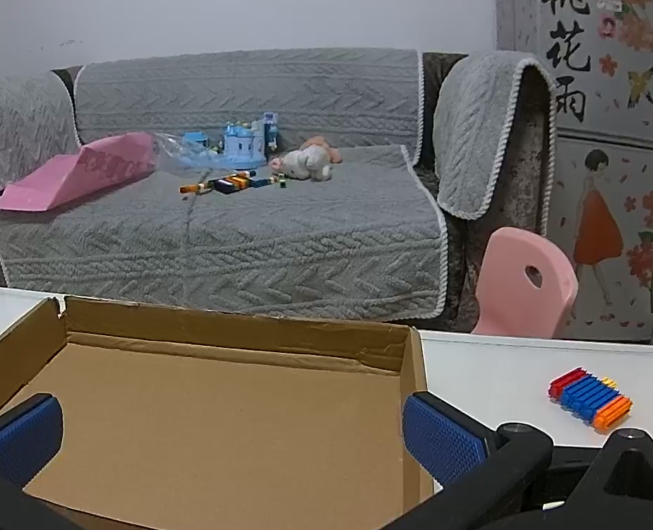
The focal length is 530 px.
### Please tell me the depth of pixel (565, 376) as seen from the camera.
40.7cm

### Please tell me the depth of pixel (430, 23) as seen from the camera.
157.5cm

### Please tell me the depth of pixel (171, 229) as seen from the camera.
113.6cm

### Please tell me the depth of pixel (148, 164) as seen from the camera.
136.1cm

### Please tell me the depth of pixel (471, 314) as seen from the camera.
114.6cm

